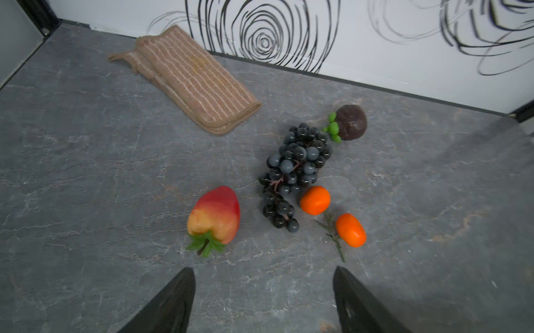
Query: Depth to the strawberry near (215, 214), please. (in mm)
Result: 206 mm
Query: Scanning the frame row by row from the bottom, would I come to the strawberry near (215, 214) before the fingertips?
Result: No
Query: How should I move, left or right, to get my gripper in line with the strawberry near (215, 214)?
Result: Left
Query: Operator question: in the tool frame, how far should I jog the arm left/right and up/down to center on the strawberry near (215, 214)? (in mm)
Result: 53 mm left; 47 mm down
